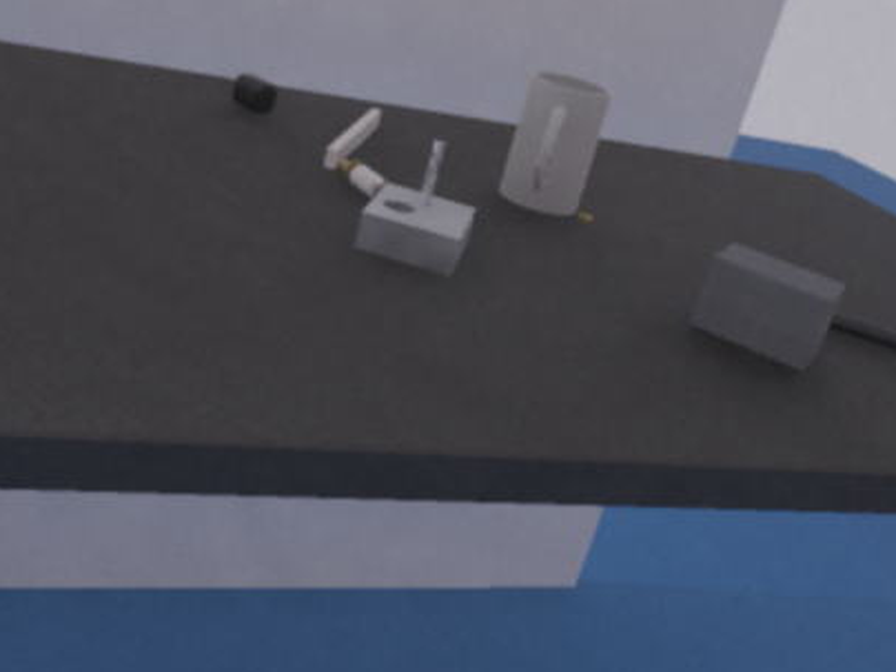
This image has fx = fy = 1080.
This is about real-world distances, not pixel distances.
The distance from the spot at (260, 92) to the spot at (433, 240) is 341 mm.
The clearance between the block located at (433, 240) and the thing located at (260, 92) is 247 mm.
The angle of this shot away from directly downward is 66°.
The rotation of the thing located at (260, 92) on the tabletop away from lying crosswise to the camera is 42°.
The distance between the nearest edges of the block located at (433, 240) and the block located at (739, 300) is 166 mm.
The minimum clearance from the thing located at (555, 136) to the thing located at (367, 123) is 135 mm.
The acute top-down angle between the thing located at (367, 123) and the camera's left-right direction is 82°.
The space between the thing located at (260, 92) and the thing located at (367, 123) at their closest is 82 mm.
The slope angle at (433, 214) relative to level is 0°.
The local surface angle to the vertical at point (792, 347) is 0°.
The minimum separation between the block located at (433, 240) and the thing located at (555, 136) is 108 mm.
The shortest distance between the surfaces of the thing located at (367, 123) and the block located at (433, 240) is 103 mm.
